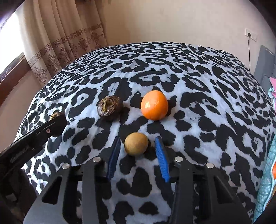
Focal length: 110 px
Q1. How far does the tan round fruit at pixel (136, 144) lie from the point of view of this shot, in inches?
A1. 4.3 in.

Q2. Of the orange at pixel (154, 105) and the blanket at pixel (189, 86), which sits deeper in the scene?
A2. The blanket.

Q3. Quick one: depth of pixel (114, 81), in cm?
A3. 20.8 cm.

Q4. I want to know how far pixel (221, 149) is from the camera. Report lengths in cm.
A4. 9.8 cm.

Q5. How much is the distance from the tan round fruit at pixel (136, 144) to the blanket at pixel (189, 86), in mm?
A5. 137 mm.

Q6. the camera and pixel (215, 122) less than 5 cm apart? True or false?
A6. False.

